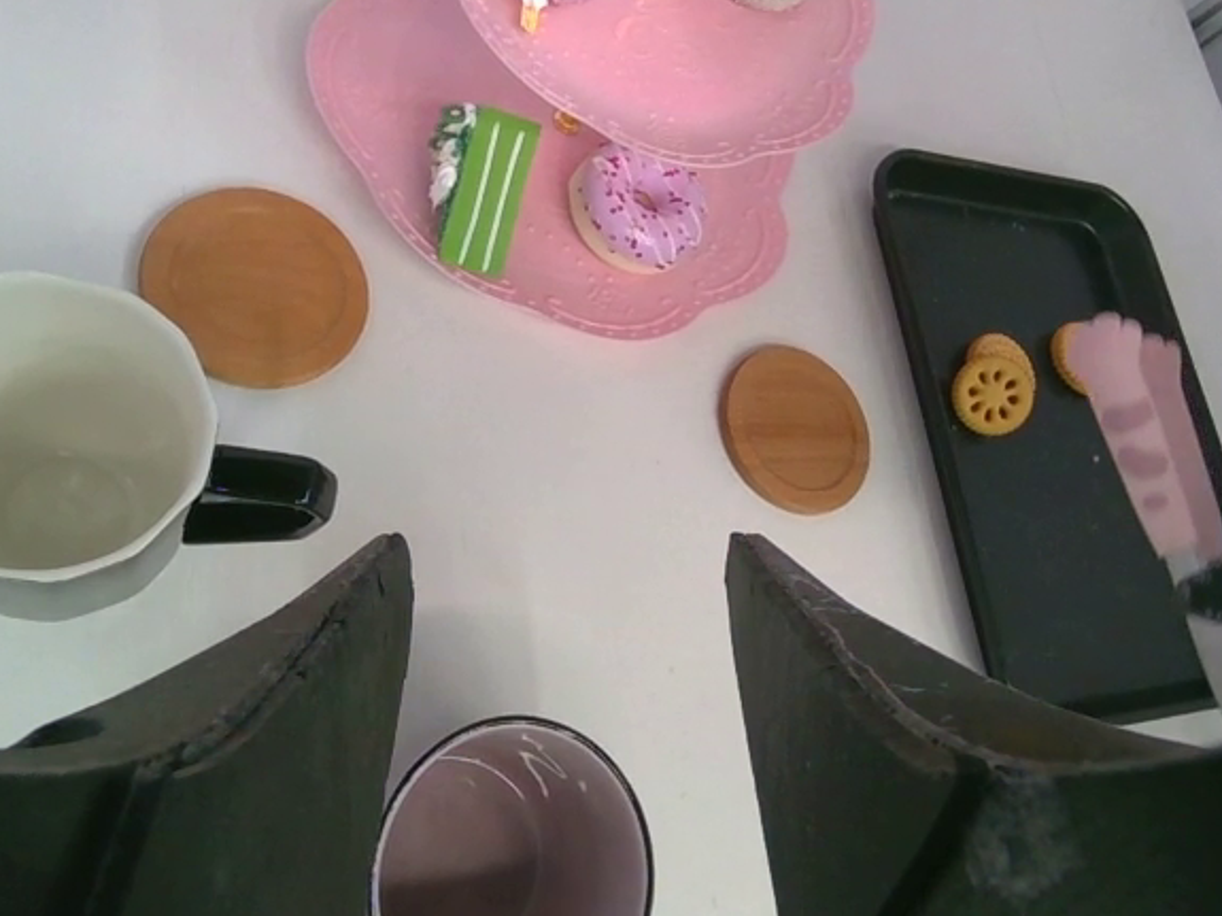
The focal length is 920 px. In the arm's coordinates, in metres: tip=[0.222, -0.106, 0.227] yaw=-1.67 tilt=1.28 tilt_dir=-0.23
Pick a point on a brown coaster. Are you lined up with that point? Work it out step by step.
Brown coaster: at (251, 275)
Spot straight below the gripper: (335, 690)
Gap right in the picture ≈ -0.049 m
Gap up in the picture ≈ 0.164 m
Picture right, in the arm's axes = (cos(yaw), sin(yaw)) = (cos(-1.67), sin(-1.67)) = (-0.099, -0.995)
Picture up, in the arm's axes = (-sin(yaw), cos(yaw)) = (0.995, -0.099)
Move = gap right × picture right + gap up × picture up = -0.049 × (-0.099, -0.995) + 0.164 × (0.995, -0.099) = (0.168, 0.033) m
Goal = tip + move = (0.222, -0.106) + (0.168, 0.033) = (0.390, -0.073) m
Length of the move = √(0.168² + 0.033²) = 0.171 m
Lined up (within 0.02 m)? 0.171 ≥ 0.02, so no
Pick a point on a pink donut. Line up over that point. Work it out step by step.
Pink donut: at (638, 196)
Spot straight below the gripper: (335, 690)
Gap right in the picture ≈ 0.123 m
Gap up in the picture ≈ 0.239 m
Picture right, in the arm's axes = (cos(yaw), sin(yaw)) = (cos(-1.67), sin(-1.67)) = (-0.099, -0.995)
Picture up, in the arm's axes = (-sin(yaw), cos(yaw)) = (0.995, -0.099)
Move = gap right × picture right + gap up × picture up = 0.123 × (-0.099, -0.995) + 0.239 × (0.995, -0.099) = (0.226, -0.146) m
Goal = tip + move = (0.222, -0.106) + (0.226, -0.146) = (0.448, -0.252) m
Length of the move = √(0.226² + (-0.146)²) = 0.269 m
Already lined up (within 0.02 m)? 0.269 ≥ 0.02, so no
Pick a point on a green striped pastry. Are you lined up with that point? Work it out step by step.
Green striped pastry: at (483, 143)
Spot straight below the gripper: (335, 690)
Gap right in the picture ≈ 0.035 m
Gap up in the picture ≈ 0.227 m
Picture right, in the arm's axes = (cos(yaw), sin(yaw)) = (cos(-1.67), sin(-1.67)) = (-0.099, -0.995)
Picture up, in the arm's axes = (-sin(yaw), cos(yaw)) = (0.995, -0.099)
Move = gap right × picture right + gap up × picture up = 0.035 × (-0.099, -0.995) + 0.227 × (0.995, -0.099) = (0.222, -0.057) m
Goal = tip + move = (0.222, -0.106) + (0.222, -0.057) = (0.444, -0.163) m
Length of the move = √(0.222² + (-0.057)²) = 0.229 m
Lined up (within 0.02 m)? 0.229 ≥ 0.02, so no
